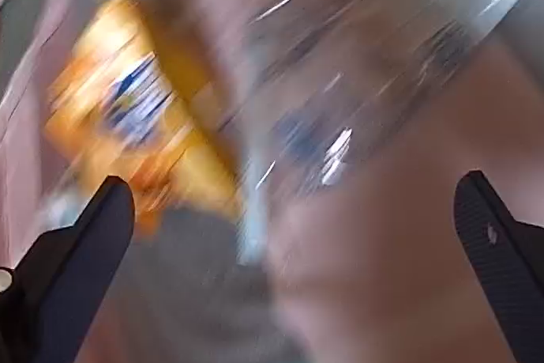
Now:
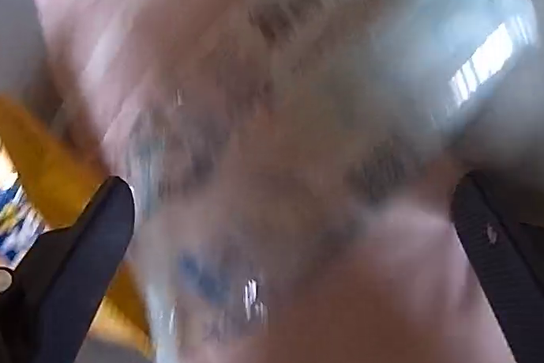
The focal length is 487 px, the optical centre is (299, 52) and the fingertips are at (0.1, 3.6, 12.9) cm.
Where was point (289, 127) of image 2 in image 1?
[377, 16]
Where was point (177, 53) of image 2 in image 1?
out of view
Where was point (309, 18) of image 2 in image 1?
out of view
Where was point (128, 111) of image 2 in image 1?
[245, 14]
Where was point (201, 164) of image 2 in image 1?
[306, 47]
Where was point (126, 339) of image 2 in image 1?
[219, 203]
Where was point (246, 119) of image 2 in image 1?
[344, 12]
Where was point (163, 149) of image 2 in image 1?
[274, 38]
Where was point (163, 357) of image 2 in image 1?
[252, 214]
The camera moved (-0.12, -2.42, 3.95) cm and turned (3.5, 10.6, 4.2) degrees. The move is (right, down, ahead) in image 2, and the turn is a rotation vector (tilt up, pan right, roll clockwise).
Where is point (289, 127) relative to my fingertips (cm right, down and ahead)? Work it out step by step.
In image 1: (377, 16)
Lens distortion: small
Corrected for the turn = (377, 16) rotated by (-3.5, -10.6, -4.2) degrees = (284, 44)
Disparity in y = 44 - 127 = -83 px
Pixels from centre = 44 - 52 = -8 px
Depth = (focal length * move down - pixels from centre * move ahead) / disparity = (487 * (-2.42) - (-8) * 3.95) / (-83) = (-1178.54 - (-31.6)) / (-83) = -1146.94 / (-83) = 13.8 cm
Right of the camera = (x - centre x) * depth / focal length = (289 - 299) * 13.8 / 487 = -0.3 cm
Down from the camera = (y - centre y) * depth / focal length = (127 - 52) * 13.8 / 487 = 2.1 cm
From the fingertips = (right, down, depth) - fingertips = (-0.3, 2.1, 13.8) - (0.1, 3.6, 12.9) = (-0.4, -1.5, 0.9) cm
Between the fingers? maybe
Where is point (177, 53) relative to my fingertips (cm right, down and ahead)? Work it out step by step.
In image 1: out of view, so can't triangulate
Depth ~ 18.7 cm
Right of the camera = (x - centre x) * depth / focal length = (177 - 299) * 18.7 / 487 = -4.7 cm
Down from the camera = (y - centre y) * depth / focal length = (53 - 52) * 18.7 / 487 = 0.0 cm
From the fingertips = (right, down, depth) - fingertips = (-4.7, 0.0, 18.7) - (0.1, 3.6, 12.9) = (-4.8, -3.6, 5.8) cm
Between the fingers? no
